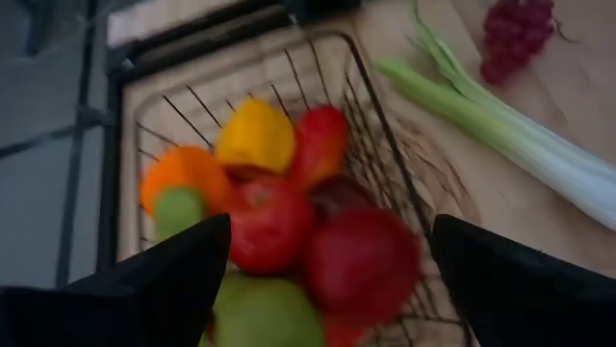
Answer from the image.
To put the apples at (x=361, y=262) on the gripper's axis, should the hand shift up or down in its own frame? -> down
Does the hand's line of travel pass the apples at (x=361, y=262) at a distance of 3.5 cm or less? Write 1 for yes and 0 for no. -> 0
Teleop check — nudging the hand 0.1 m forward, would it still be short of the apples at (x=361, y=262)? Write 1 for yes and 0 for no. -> 0
